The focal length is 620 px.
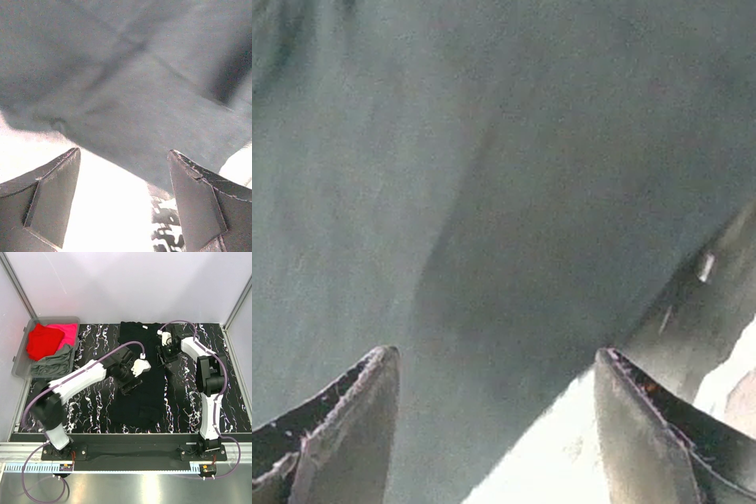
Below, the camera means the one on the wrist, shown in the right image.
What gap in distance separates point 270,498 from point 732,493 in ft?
0.17

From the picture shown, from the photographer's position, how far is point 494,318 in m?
0.16

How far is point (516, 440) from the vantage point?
17.2cm

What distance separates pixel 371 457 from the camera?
0.389 feet

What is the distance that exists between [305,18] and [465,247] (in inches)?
2.57

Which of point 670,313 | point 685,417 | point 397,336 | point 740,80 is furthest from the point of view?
point 397,336

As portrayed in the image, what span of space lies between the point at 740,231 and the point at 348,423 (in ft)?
0.30

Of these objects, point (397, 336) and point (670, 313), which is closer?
point (670, 313)

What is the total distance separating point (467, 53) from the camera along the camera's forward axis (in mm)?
140

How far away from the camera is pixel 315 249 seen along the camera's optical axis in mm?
167

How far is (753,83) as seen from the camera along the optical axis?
0.13m

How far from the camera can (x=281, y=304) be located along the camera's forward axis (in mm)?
177

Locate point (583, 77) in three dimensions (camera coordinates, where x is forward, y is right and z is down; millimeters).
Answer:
(135, 17, -37)

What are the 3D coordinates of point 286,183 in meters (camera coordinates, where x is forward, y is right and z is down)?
(0.163, -0.057, -0.018)

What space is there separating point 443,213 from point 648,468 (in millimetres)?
82

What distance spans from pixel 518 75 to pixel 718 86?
42mm

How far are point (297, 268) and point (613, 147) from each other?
0.09 meters

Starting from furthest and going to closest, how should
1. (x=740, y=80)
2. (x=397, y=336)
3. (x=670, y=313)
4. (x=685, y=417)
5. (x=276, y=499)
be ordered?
(x=397, y=336)
(x=670, y=313)
(x=740, y=80)
(x=685, y=417)
(x=276, y=499)

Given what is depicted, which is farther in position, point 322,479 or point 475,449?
point 475,449

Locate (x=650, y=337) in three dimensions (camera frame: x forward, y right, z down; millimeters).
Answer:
(152, 36, 21)

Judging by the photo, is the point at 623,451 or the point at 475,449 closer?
the point at 623,451

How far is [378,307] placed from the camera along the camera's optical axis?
16.8cm

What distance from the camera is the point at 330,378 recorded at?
0.596 feet
